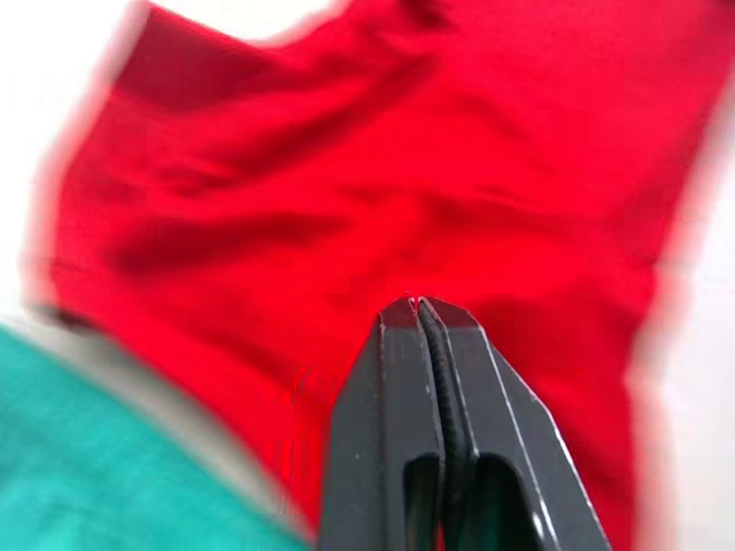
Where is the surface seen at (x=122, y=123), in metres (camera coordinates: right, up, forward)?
(-0.105, 0.064, 0.191)

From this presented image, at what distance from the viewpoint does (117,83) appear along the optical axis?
20.0 centimetres

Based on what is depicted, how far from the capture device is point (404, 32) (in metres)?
0.21

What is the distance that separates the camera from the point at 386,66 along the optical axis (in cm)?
20.3

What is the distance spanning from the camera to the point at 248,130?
0.19 meters

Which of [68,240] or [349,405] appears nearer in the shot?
[349,405]

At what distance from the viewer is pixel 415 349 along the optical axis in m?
0.07

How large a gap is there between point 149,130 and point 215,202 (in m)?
0.05

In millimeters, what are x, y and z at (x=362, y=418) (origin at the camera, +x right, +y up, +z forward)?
(-1, -20, 61)

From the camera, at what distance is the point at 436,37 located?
0.677ft

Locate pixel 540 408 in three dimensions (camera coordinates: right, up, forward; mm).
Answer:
(24, -19, 64)

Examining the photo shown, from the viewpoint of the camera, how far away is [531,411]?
63mm

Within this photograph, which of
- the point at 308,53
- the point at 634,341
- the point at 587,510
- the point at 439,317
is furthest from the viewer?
the point at 308,53

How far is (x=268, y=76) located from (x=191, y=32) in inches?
1.84

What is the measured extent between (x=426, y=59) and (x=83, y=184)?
0.15 meters

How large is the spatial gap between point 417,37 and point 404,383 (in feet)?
0.62

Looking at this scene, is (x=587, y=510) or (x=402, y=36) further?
(x=402, y=36)

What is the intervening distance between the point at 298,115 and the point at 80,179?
92 mm

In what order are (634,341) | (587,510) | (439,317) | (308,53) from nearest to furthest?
(587,510), (439,317), (634,341), (308,53)

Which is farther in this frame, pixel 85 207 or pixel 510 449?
pixel 85 207

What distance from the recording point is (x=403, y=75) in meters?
0.20

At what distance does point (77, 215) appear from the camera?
173 millimetres
